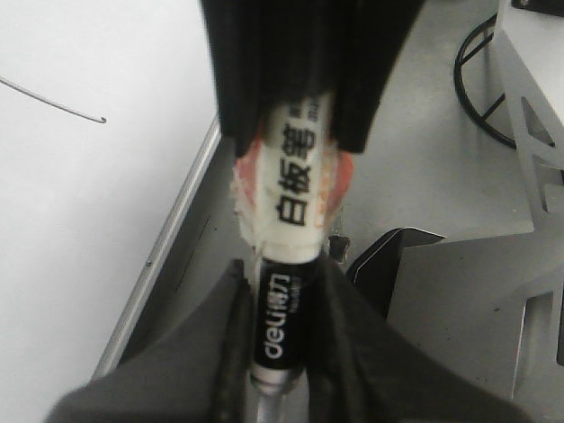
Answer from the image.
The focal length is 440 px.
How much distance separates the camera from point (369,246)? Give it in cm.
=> Around 126.5 cm
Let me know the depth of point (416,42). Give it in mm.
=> Around 1516 mm
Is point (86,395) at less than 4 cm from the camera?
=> No
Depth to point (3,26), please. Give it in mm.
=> Around 296 mm
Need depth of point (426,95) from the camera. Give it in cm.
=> Around 143.6 cm
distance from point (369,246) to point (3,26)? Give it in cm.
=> Around 108.7 cm
